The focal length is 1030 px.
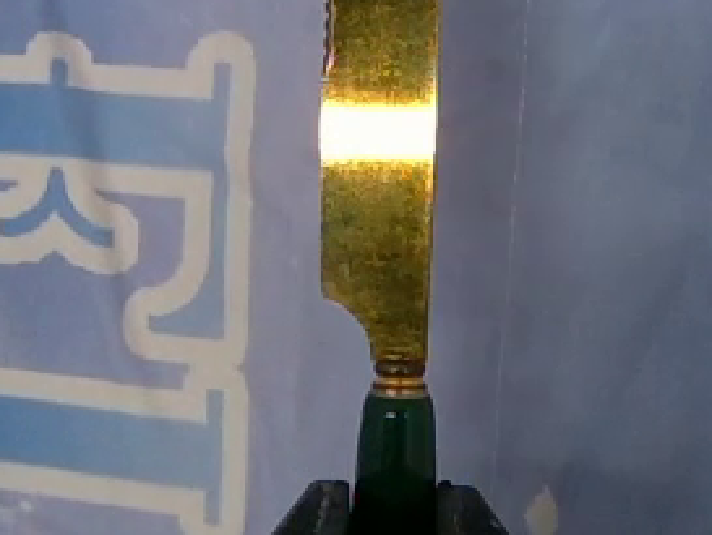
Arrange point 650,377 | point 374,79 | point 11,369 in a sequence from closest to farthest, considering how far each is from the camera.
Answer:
point 374,79 → point 650,377 → point 11,369

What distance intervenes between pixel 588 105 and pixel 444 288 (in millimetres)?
40

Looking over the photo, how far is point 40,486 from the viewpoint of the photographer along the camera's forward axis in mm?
198

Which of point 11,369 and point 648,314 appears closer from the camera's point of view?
point 648,314

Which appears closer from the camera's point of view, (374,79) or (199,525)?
(374,79)

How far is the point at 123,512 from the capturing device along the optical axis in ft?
0.64

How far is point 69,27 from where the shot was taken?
19.6cm

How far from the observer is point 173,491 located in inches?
7.60

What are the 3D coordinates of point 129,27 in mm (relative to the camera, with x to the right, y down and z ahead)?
(-41, -43, 194)

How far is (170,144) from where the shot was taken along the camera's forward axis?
0.19 meters

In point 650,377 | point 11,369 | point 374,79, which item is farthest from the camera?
point 11,369

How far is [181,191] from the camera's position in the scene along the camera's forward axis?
0.19 meters

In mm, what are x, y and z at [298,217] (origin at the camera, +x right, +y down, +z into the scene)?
(-10, -9, 188)

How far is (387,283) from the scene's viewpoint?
141mm

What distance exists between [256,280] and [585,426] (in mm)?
65

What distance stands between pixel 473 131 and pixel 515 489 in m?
0.06

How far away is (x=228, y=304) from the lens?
0.19 metres

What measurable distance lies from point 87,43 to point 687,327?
120mm

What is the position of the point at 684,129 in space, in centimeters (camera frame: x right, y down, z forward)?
(5.6, -2.4, 17.7)

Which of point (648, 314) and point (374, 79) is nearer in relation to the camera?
point (374, 79)

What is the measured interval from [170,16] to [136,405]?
0.235ft

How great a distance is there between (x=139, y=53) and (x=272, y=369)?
6.3 cm

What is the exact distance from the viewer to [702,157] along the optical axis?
0.18 metres
